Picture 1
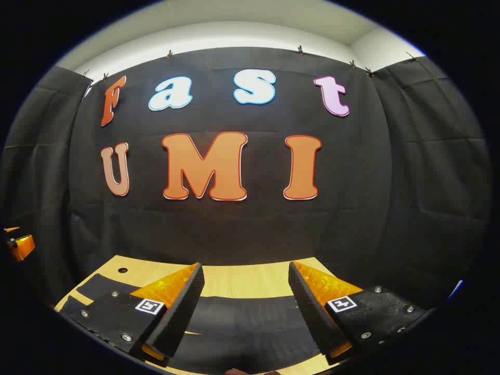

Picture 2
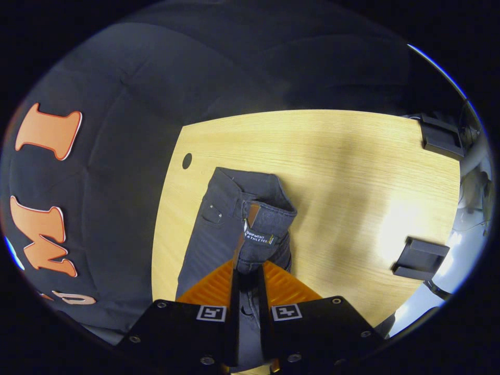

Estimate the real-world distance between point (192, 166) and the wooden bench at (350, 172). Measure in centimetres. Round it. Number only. 39
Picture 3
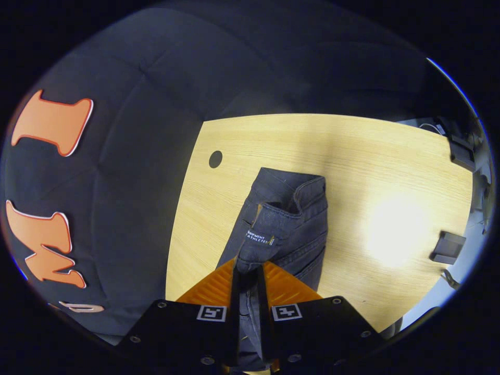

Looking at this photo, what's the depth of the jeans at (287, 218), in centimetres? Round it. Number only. 12
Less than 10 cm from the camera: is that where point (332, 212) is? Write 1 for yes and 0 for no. 0
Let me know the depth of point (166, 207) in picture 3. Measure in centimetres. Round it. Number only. 46
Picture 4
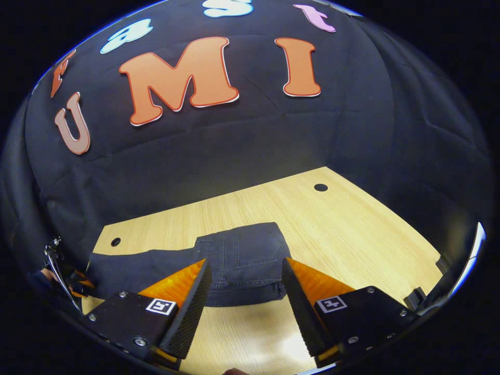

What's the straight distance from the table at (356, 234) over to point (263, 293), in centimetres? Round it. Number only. 31
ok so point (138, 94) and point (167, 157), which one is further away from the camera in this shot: point (167, 157)
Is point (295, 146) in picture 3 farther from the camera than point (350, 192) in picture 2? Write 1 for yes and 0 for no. 1
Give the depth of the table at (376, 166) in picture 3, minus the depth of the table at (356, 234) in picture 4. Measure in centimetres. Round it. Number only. -16
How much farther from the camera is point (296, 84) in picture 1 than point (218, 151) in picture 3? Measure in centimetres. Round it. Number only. 14
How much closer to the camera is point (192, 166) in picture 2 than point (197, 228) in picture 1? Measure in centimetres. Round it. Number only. 19
